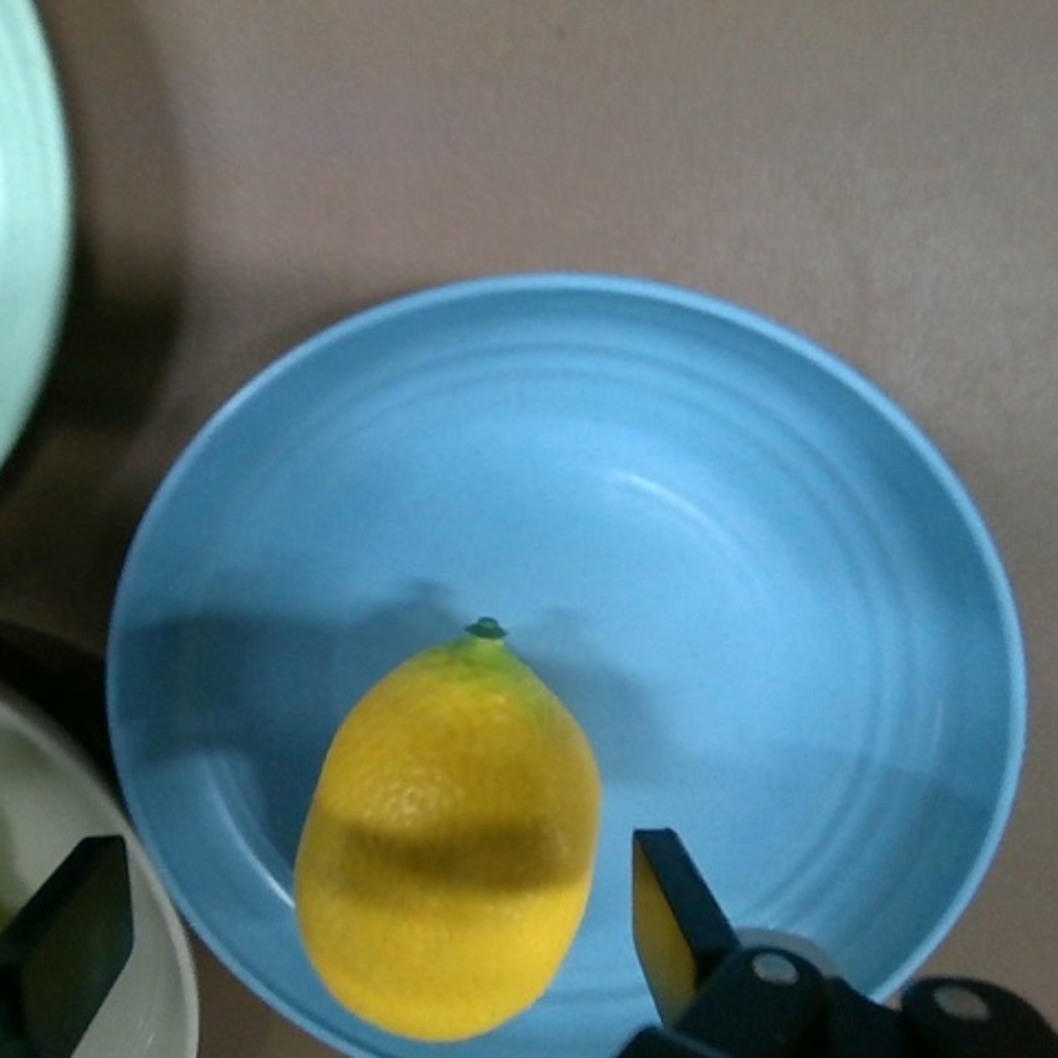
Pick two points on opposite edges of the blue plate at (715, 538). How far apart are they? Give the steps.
Real size ≈ 19.6 cm
Opposite edges: (118, 756), (1000, 570)
Apparent size = √((1000 - 118)² + (756 - 570)²) = 901 px
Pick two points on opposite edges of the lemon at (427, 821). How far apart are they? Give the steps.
Real size ≈ 5.7 cm
Opposite edges: (316, 787), (592, 873)
Apparent size = √((592 - 316)² + (873 - 787)²) = 289 px
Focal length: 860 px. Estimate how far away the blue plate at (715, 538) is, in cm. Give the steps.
Depth = focal length · real size / apparent size = 860 · 19.6 / 901 = 18.7 cm
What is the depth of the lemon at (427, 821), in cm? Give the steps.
Depth = focal length · real size / apparent size = 860 · 5.7 / 289 = 17.0 cm
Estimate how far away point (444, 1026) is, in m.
0.164
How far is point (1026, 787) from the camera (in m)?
0.207
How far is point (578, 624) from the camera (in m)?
0.203
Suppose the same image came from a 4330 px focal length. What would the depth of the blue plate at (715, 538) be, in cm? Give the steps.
Depth = focal length · real size / apparent size = 4330 · 19.6 / 901 = 94.2 cm
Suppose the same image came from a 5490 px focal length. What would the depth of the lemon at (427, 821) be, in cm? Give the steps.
Depth = focal length · real size / apparent size = 5490 · 5.7 / 289 = 108.3 cm
